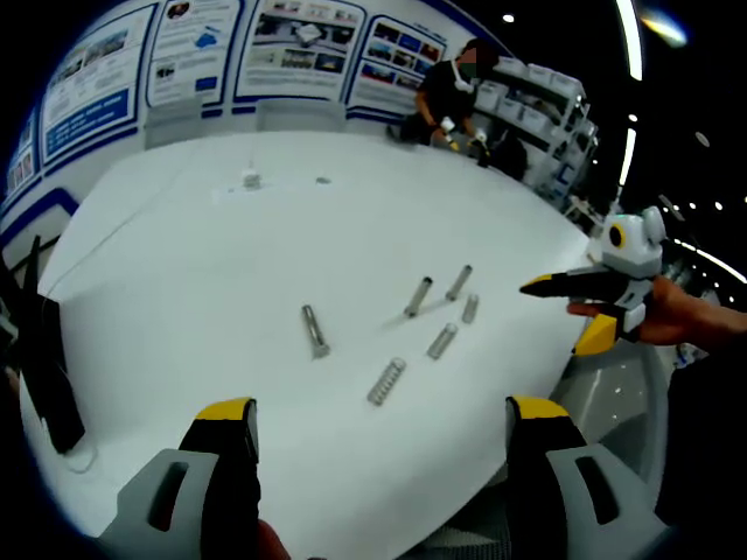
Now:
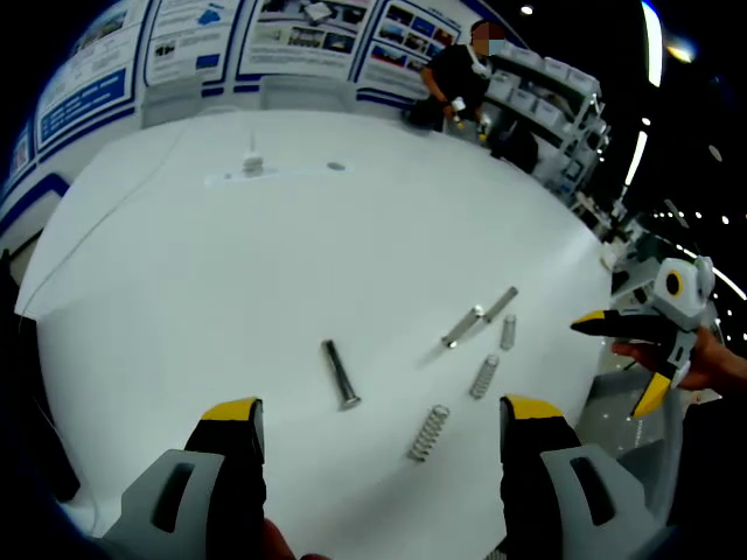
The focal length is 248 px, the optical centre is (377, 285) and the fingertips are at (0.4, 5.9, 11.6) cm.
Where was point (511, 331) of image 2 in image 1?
[473, 308]
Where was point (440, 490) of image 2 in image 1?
[397, 433]
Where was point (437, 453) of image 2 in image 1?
[394, 399]
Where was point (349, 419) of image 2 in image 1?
[320, 365]
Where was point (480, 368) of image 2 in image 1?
[439, 334]
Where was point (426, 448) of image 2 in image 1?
[385, 394]
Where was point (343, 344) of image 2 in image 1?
[319, 309]
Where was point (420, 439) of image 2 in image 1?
[380, 386]
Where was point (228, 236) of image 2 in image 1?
[231, 236]
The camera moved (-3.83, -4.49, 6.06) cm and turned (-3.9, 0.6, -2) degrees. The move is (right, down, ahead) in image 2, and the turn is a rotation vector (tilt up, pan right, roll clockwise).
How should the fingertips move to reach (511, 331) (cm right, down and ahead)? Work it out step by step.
In image 1: (473, 308)
Lens distortion: too large to triangulate
Depth by eye ≈ 27.7 cm
Right of the camera ≈ 17.0 cm
Down from the camera ≈ 5.9 cm
From the fingertips = (right, down, depth) − fingertips = (17.0, 5.9, 27.7) − (0.4, 5.9, 11.6) = (16.6, 0.0, 16.1) cm
Between the fingers? no
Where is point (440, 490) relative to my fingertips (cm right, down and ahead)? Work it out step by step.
In image 1: (397, 433)
Lens distortion: too large to triangulate
Depth by eye ≈ 14.6 cm
Right of the camera ≈ 5.2 cm
Down from the camera ≈ 16.8 cm
From the fingertips = (right, down, depth) − fingertips = (5.2, 16.8, 14.6) − (0.4, 5.9, 11.6) = (4.8, 10.9, 3.0) cm
Between the fingers? no
